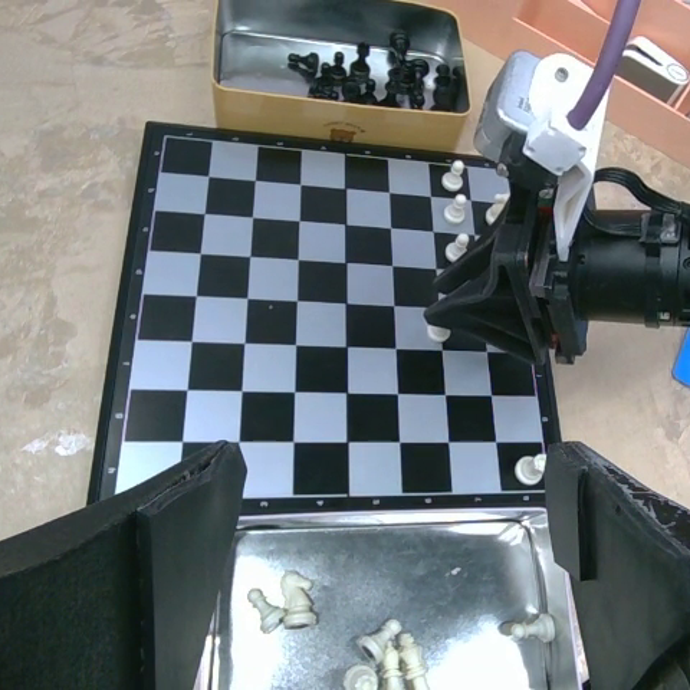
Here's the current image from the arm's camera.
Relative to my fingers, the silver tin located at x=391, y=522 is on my left.
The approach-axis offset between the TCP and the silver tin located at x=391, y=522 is 0.091m.
